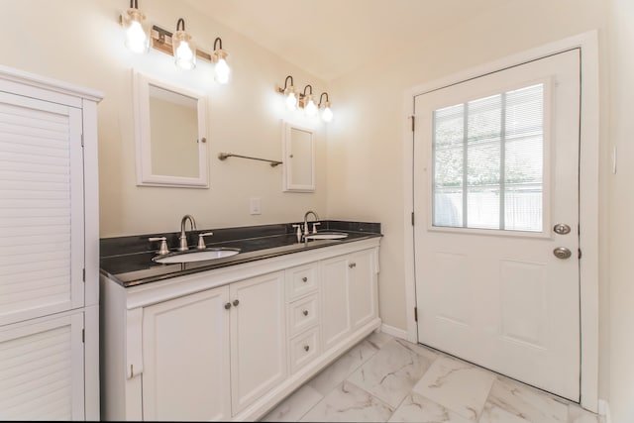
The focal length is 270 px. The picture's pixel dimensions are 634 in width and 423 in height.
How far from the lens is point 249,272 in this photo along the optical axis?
1271 mm

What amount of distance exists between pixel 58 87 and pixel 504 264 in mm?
2264

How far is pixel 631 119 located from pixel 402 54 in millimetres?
1461

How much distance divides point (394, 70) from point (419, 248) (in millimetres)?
1355

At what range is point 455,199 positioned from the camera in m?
1.81

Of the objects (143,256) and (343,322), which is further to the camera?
(343,322)

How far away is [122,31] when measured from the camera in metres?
1.37

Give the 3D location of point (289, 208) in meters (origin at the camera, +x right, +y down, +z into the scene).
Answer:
(-0.22, -0.02, 2.21)

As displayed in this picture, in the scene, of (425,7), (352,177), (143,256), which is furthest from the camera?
(352,177)

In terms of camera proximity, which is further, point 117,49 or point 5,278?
point 117,49

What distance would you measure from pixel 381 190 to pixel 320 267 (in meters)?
0.87

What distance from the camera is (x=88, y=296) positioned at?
1.03 m

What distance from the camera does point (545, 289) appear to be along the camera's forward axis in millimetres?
1497

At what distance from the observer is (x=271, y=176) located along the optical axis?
2.07 metres

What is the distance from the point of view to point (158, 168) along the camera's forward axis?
1.47 metres

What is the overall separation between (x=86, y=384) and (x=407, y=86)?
2.40 meters

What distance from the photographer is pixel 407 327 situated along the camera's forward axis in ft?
6.74

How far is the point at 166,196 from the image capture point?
152 centimetres

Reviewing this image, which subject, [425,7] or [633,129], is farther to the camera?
[425,7]

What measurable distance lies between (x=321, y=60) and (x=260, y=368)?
2190mm

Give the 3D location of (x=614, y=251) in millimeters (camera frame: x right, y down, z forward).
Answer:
(1316, 175, 1202)

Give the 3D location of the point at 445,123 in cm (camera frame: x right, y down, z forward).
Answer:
(87, -59, 183)

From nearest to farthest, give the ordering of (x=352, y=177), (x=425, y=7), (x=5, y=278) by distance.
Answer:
(x=5, y=278) → (x=425, y=7) → (x=352, y=177)
